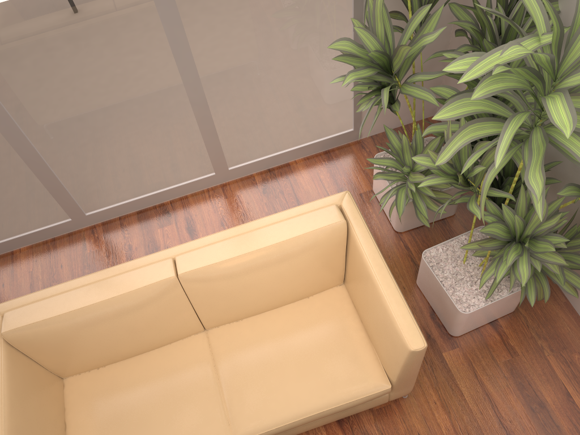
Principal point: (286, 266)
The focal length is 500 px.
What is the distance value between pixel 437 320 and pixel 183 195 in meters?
1.91

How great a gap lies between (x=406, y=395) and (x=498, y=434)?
48 centimetres

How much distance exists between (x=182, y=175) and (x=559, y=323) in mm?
2478

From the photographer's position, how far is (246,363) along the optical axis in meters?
2.41

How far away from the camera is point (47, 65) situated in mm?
2496

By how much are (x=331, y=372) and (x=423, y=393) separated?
636 millimetres

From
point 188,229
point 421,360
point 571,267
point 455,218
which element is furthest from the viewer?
point 188,229

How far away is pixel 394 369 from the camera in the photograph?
221 centimetres

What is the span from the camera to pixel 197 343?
8.26 ft

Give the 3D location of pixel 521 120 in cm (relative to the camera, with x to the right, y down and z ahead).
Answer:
(64, -40, 137)

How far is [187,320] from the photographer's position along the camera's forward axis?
7.97 ft

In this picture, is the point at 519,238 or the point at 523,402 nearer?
the point at 519,238

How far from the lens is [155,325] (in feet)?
7.77

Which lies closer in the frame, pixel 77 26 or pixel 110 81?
pixel 77 26

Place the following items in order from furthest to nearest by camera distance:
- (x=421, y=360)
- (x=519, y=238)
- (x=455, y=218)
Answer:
1. (x=455, y=218)
2. (x=421, y=360)
3. (x=519, y=238)

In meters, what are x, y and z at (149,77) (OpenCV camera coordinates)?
(-0.75, -1.02, 2.72)

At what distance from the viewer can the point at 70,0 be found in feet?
7.50

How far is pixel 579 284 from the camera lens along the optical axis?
7.55 feet

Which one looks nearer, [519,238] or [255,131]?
[519,238]

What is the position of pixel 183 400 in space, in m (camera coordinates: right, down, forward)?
(-0.48, 0.63, 2.35)

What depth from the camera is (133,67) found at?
8.68 ft

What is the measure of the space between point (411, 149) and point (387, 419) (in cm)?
143

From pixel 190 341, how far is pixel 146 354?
0.74 feet
